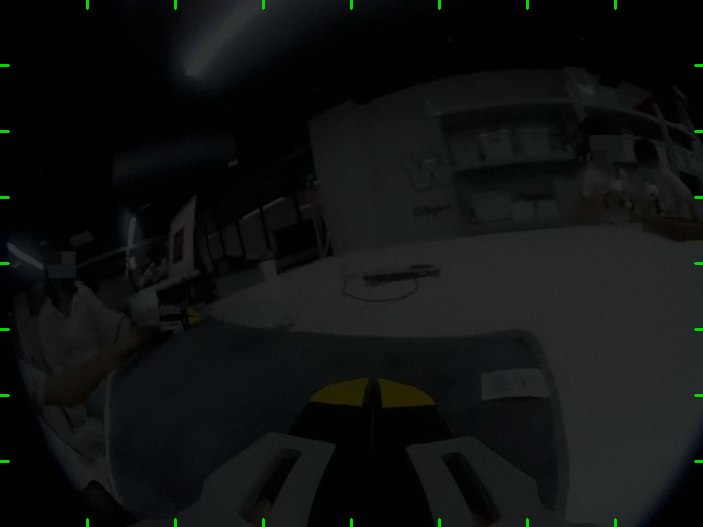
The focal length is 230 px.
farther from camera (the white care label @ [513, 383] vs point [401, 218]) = point [401, 218]
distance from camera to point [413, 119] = 2.1 m
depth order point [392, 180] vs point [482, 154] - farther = point [392, 180]
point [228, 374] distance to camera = 0.2 m
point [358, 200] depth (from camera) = 2.5 m
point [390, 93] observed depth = 2.1 m
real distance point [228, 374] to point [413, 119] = 2.7 m
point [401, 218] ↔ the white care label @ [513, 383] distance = 2.4 m
